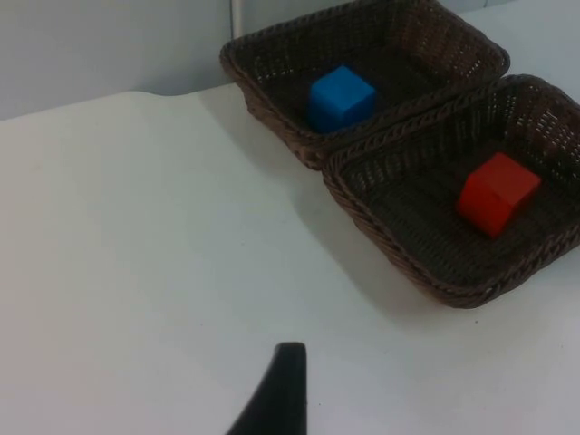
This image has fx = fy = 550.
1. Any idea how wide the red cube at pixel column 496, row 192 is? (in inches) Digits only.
2.1
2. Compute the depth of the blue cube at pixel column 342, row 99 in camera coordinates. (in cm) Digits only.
57.1
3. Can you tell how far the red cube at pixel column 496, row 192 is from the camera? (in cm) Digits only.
50.2
